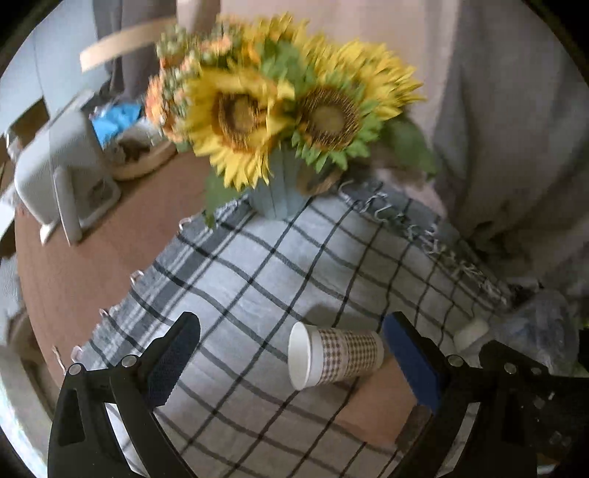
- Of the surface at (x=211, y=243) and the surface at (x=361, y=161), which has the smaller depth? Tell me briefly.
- The surface at (x=211, y=243) is closer.
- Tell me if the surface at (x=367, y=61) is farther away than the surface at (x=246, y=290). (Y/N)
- N.
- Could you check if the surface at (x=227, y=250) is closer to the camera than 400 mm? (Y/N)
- Y.
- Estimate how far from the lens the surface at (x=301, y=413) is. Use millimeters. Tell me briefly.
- Around 212 mm.
